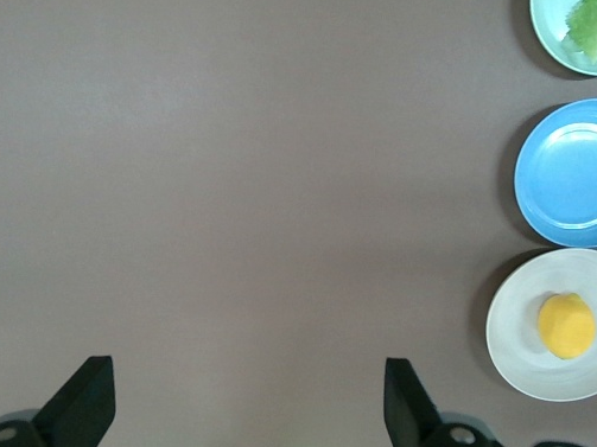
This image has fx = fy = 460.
Say how far the spot at [10, 234] is from the green plate at [551, 10].
0.783 meters

What's the straight distance from the lemon at [566, 325] over to the spot at [456, 404]?
0.197 meters

Give me the depth of the beige plate at [518, 353].
0.672 meters

What's the 3D distance the beige plate at [518, 353] to the spot at [10, 389]?
0.747 meters

I want to know how far the lemon at [566, 325] is from the camera.
0.617 meters

Give the depth of the green plate at [551, 10] relative to the camera.
0.587 meters

Report the depth value at the spot at [456, 404].
0.699 meters

Length of the straight line joining the spot at [204, 276] and the spot at [261, 276]?
0.081 meters

